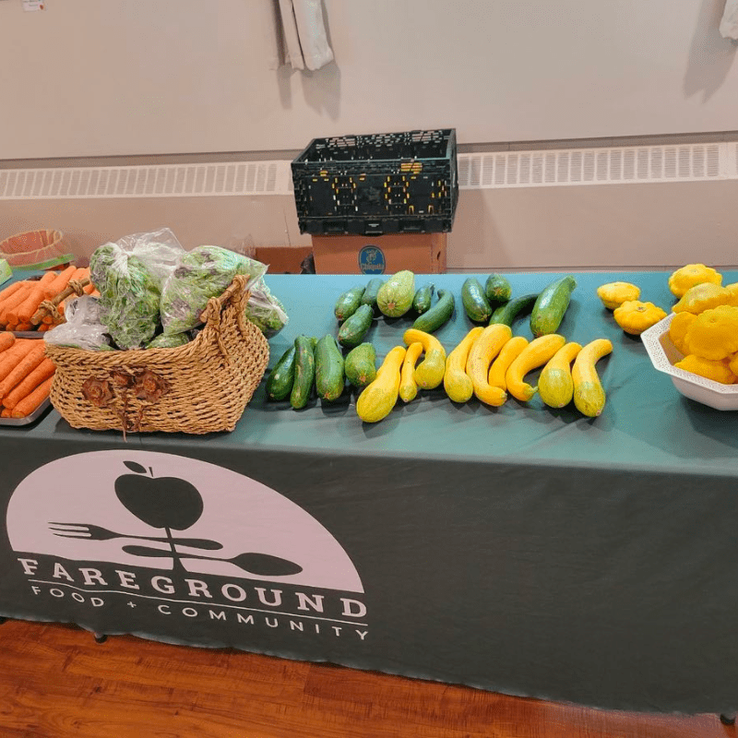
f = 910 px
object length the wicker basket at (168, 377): 0.4m
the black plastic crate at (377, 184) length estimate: 0.6m
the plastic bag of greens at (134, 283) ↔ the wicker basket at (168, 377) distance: 0.2m
